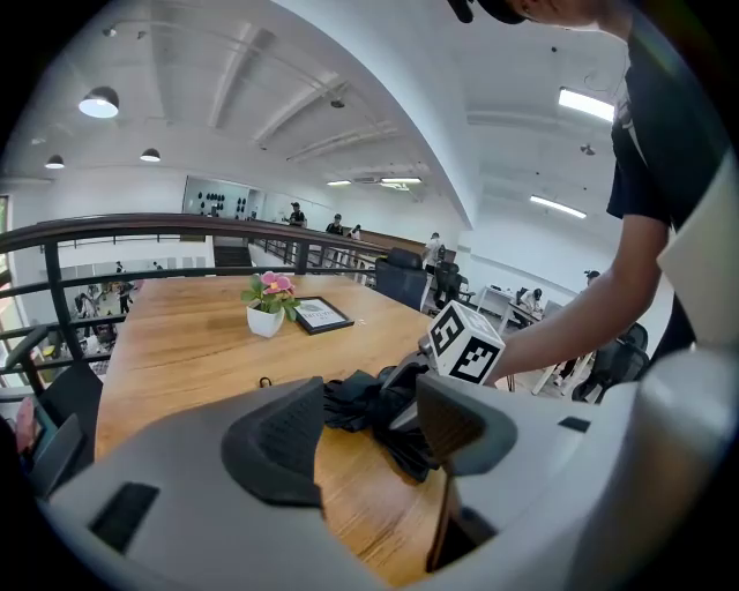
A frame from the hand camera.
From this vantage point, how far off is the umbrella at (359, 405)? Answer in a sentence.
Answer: I'd say 0.21 meters.
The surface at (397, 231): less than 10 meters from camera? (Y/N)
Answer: Y.
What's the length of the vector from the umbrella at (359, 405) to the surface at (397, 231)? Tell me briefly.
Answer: Around 5.48 meters, point to point.
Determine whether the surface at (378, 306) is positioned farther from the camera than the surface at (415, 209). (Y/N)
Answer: N.
